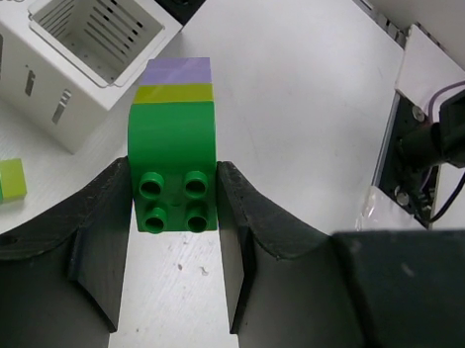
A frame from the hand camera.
Q: Judging by the image, how wide do you think the green plastic brick at (171, 134) is? No need to be exact. Answer in a sentence.
A: The green plastic brick at (171, 134) is roughly 3 centimetres across.
Q: What size is the green plastic brick at (171, 134) along its longest edge? No need to be exact. Answer in a sentence.
A: The real-world length of the green plastic brick at (171, 134) comes to approximately 5 centimetres.
Q: How far away does the green plastic brick at (171, 134) sit from the point where this was shot? No need to be exact. Answer in a sentence.
A: The scene depth at the green plastic brick at (171, 134) is 14 centimetres.
